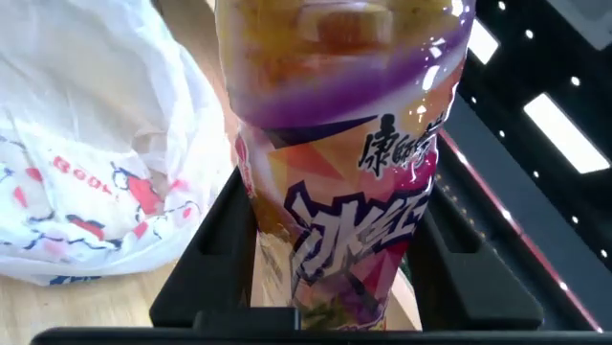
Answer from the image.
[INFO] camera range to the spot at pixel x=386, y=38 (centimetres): 5.6
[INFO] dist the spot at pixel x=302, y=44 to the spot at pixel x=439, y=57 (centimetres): 2.7
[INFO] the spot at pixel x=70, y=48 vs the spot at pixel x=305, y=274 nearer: spot at pixel x=305, y=274
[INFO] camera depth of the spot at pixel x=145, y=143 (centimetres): 38.8
